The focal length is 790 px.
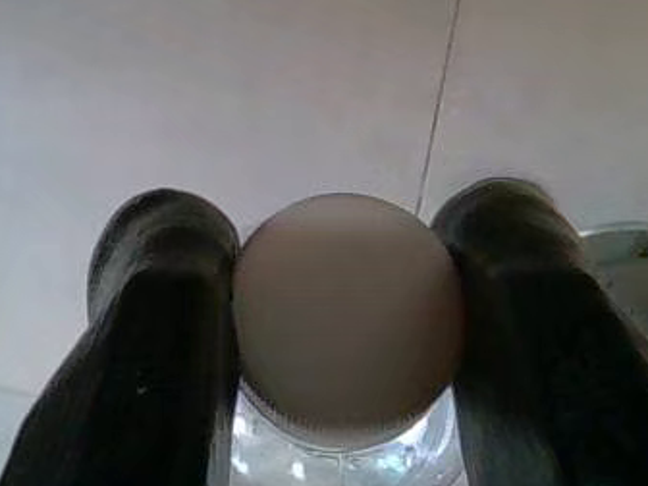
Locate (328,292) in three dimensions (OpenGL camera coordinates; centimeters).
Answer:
(0.1, -0.5, -8.6)

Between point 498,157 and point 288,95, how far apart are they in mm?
178

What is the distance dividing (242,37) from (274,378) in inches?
22.91

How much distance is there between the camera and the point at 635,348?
0.236 feet

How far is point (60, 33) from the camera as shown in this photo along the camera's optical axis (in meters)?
0.644

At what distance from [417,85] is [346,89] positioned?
0.189 ft

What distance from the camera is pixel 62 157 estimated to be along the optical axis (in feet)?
2.193

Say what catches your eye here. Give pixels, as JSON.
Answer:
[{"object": "clear bottle", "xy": [342, 467]}]

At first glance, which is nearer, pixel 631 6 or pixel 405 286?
pixel 405 286

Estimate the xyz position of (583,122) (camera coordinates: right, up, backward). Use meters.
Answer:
(0.206, 0.096, -0.634)

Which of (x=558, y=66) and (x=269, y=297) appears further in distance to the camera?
(x=558, y=66)

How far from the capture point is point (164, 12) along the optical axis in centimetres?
63.4

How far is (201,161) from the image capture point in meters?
0.660

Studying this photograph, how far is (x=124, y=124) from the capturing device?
65.8cm

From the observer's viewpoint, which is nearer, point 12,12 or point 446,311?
point 446,311

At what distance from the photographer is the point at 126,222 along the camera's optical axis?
4.03 inches

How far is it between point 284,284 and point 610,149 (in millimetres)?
602

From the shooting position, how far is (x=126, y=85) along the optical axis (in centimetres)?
65.0
